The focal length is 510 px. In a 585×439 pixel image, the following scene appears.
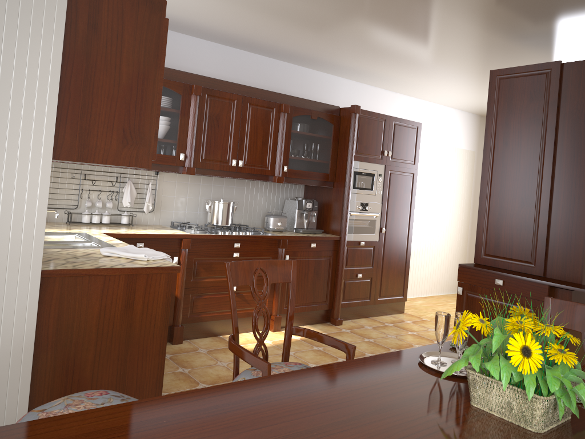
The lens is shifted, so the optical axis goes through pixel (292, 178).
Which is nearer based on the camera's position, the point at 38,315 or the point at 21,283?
the point at 21,283

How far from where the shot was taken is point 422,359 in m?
1.49

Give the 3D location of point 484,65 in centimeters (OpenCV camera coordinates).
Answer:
(168, -100, 444)

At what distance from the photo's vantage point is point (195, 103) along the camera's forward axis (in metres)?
3.87

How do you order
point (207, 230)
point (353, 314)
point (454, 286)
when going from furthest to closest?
point (454, 286) > point (353, 314) > point (207, 230)

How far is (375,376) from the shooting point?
4.37 feet

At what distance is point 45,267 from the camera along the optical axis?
208 centimetres

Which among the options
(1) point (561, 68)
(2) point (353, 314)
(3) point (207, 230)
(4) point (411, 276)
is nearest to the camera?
(1) point (561, 68)

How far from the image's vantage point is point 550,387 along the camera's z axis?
1066mm

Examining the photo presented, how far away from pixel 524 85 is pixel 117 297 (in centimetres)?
289

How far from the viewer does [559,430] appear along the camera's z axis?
110 centimetres

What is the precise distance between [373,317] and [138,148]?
11.5 ft

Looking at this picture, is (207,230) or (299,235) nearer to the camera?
(207,230)

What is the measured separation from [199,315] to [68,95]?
2.28 metres

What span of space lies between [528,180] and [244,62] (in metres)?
2.64

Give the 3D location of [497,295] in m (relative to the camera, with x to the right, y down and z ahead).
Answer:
(1.34, 0.76, 3.30)

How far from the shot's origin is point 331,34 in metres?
3.95

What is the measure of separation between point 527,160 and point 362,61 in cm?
185

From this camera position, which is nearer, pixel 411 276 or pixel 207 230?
pixel 207 230

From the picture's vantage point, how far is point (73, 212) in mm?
3766

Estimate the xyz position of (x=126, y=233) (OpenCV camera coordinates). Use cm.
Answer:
(-113, 37, 345)

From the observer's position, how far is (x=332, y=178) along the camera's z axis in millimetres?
4778

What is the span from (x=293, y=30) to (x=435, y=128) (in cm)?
312
